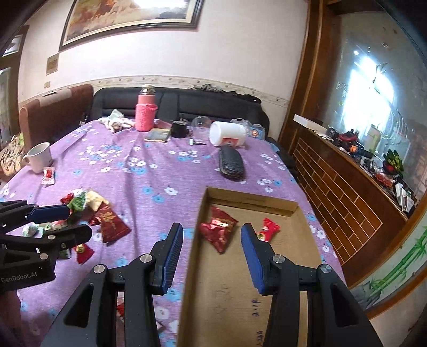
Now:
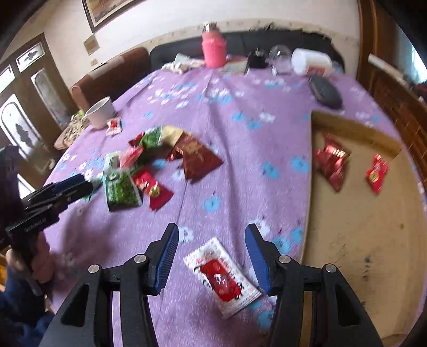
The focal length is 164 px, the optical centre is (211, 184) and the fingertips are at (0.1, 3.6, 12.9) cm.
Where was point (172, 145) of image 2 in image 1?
[94, 210]
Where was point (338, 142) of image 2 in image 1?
[227, 213]
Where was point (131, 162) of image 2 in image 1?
[62, 220]
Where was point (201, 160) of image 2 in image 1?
[114, 228]
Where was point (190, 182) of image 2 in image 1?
[106, 245]
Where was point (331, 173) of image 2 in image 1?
[214, 240]
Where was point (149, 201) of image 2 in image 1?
[76, 256]
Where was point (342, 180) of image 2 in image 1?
[226, 244]
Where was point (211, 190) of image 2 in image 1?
[121, 252]
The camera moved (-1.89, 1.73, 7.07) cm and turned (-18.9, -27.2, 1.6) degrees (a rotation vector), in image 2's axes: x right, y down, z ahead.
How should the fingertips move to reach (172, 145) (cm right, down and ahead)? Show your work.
In image 1: (94, 210)
Lens distortion: too large to triangulate
Estimated depth ≈ 24.5 cm
Right of the camera ≈ -6.0 cm
Down from the camera ≈ -6.0 cm
Offset = (right, down, depth) - fingertips = (-6.0, -6.0, 24.5) - (0.1, 3.6, 12.9) = (-6.1, -9.6, 11.6) cm
Between the fingers? no
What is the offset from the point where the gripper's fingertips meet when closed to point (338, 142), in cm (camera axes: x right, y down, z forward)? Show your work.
In image 1: (227, 213)
Lens distortion: too large to triangulate
Estimated depth ≈ 16.0 cm
Right of the camera ≈ 16.5 cm
Down from the camera ≈ -5.4 cm
Offset = (right, down, depth) - fingertips = (16.5, -5.4, 16.0) - (0.1, 3.6, 12.9) = (16.4, -9.0, 3.1) cm
Between the fingers? no
